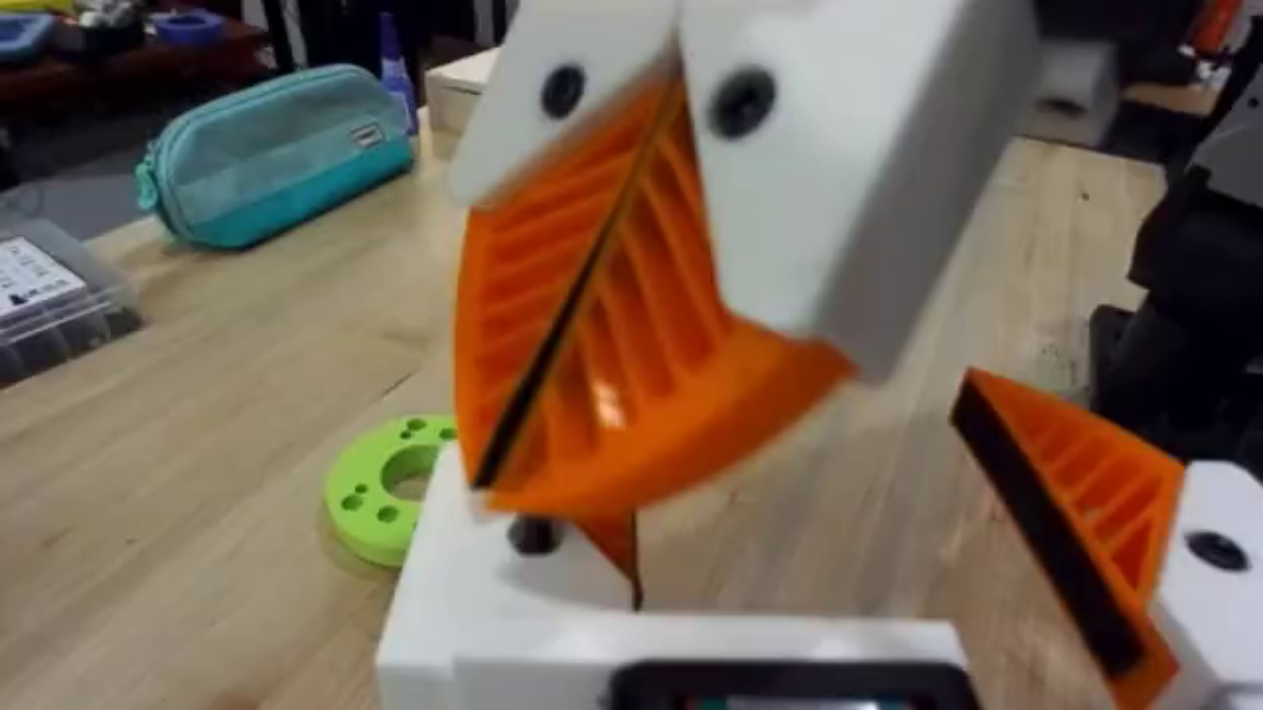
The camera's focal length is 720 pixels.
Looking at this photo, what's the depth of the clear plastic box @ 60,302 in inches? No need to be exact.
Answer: 17
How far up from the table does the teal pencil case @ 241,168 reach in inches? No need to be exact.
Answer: 4
